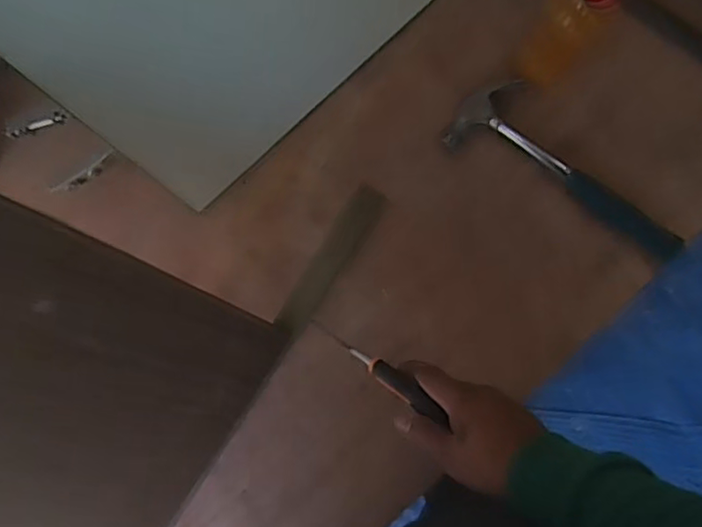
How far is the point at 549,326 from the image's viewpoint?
0.587m

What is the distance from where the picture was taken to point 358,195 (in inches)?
24.24

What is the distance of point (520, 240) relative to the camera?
598mm

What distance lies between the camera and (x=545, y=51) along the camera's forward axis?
604 millimetres

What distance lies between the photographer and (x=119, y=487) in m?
0.546

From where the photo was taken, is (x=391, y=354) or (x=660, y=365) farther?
(x=660, y=365)

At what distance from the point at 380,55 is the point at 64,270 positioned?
0.375m

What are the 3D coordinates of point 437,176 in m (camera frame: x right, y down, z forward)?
(0.086, -0.087, 0.612)

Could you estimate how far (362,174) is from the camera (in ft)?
2.016

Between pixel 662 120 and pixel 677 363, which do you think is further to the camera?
pixel 677 363

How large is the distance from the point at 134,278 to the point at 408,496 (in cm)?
34.2

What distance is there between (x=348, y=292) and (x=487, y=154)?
0.194 m

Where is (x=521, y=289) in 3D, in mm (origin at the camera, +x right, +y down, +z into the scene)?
(165, 25, 595)

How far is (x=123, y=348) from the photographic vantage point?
46.9 cm

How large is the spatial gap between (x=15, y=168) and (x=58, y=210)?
70 millimetres

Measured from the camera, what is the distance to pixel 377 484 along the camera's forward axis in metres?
0.599

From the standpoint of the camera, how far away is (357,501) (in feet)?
1.968

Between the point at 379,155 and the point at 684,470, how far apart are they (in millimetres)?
953

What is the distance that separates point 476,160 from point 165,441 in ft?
1.327

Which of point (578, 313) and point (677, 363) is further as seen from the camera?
point (677, 363)

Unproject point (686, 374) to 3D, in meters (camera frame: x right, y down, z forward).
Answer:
(0.638, 0.212, 1.181)
